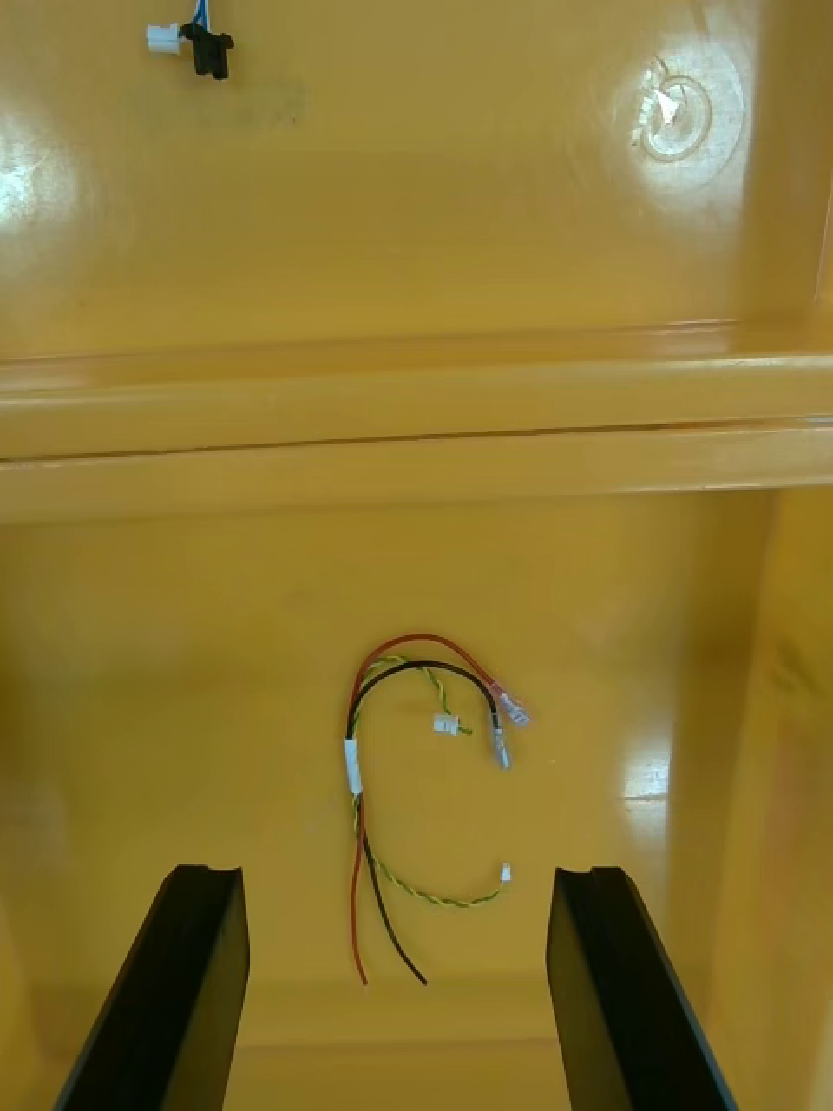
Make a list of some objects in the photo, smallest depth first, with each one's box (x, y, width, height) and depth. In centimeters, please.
1. black connector: [180, 23, 54, 57]; 17.8 cm
2. wire harness: [146, 0, 88, 80]; 17.9 cm
3. yellow plastic bin: [0, 0, 833, 1111]; 21.0 cm
4. wire harness: [344, 634, 185, 352]; 24.8 cm

